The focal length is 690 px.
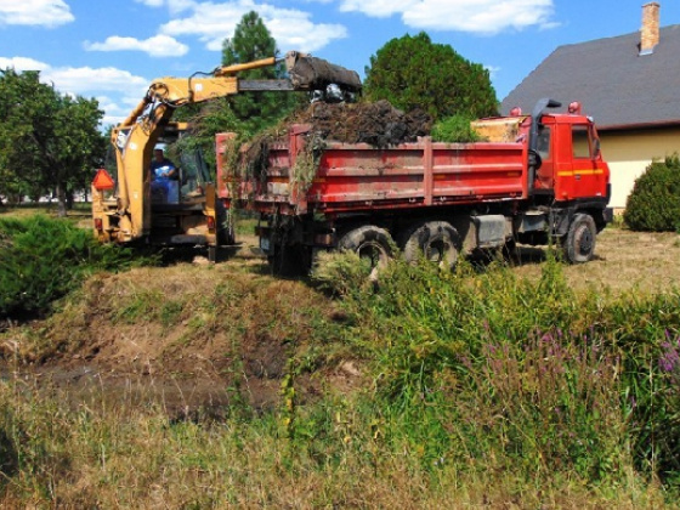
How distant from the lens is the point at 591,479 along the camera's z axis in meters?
3.83

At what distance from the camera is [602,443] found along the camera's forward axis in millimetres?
3935

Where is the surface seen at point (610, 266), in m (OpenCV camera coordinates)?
(4.71, 0.20, 11.80)

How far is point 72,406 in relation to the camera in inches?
252

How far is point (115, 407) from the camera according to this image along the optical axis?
585cm

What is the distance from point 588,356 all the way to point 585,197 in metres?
8.43

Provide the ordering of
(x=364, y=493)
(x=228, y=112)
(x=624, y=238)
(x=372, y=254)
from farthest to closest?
(x=624, y=238) > (x=228, y=112) > (x=372, y=254) > (x=364, y=493)

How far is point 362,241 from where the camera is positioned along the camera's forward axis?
8.89m

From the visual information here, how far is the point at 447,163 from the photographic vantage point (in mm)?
9765

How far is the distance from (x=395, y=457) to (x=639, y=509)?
1324mm

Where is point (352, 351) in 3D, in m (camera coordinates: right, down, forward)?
(0.14, 1.03, 7.32)

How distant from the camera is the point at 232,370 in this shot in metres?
7.08

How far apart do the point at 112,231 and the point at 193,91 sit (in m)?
2.68

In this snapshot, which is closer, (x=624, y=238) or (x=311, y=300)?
(x=311, y=300)

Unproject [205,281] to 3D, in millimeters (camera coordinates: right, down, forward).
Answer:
(-1917, 373, 9856)

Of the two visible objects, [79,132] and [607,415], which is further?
[79,132]

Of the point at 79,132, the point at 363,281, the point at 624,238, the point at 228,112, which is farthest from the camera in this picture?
the point at 79,132

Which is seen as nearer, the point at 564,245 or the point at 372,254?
the point at 372,254

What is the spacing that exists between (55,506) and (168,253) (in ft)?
28.0

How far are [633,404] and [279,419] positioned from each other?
7.44ft

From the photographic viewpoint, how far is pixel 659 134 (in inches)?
822

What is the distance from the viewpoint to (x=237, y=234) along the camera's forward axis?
15.2 m

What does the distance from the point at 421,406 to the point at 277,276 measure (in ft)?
18.1
